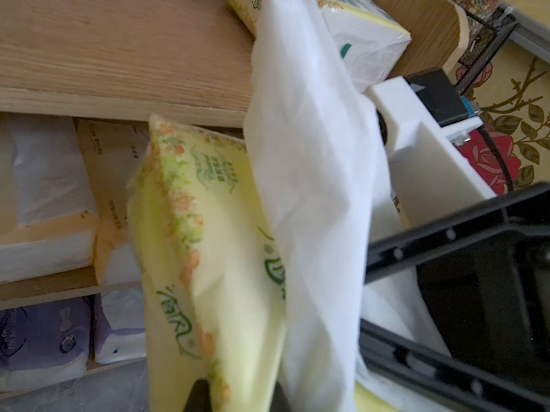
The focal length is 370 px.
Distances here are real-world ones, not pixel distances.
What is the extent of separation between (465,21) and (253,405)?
0.271m

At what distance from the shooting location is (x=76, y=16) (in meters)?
0.189

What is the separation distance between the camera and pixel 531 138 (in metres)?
0.602

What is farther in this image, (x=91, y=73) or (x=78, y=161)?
(x=78, y=161)

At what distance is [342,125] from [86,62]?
5.41 inches

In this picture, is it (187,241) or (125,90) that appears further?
(125,90)

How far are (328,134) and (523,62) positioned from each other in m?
0.626

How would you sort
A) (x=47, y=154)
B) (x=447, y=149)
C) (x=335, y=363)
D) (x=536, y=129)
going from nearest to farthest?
(x=335, y=363), (x=447, y=149), (x=47, y=154), (x=536, y=129)

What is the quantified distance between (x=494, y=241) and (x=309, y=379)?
0.214 feet

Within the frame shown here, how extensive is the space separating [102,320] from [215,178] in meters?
0.293

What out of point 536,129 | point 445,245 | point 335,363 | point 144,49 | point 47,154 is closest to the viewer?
point 335,363

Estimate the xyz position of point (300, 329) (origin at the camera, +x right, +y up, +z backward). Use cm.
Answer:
(0.5, -2.7, -9.0)

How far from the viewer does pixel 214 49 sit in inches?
9.39

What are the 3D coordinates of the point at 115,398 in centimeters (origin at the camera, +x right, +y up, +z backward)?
(-16.5, -18.6, -36.8)

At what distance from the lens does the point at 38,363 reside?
298mm

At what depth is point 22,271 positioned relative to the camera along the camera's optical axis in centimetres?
22.3

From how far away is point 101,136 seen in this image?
284 millimetres

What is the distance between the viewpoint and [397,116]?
167mm

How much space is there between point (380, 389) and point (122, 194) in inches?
8.31

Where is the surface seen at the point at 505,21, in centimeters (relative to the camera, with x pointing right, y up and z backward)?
(31.5, 24.1, -54.7)

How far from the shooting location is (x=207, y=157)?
0.372ft

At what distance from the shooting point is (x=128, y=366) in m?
0.394

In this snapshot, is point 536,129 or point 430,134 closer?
point 430,134
